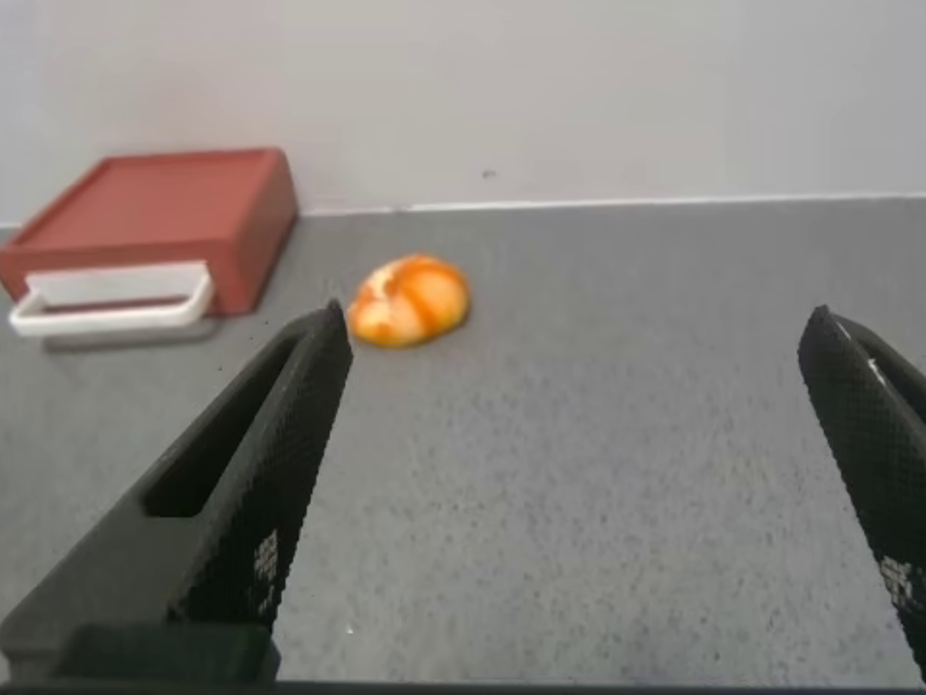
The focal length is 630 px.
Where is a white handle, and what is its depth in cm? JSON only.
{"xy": [137, 282], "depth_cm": 53.2}
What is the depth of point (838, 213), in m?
0.72
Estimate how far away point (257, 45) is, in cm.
62.6
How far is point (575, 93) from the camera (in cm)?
66.6
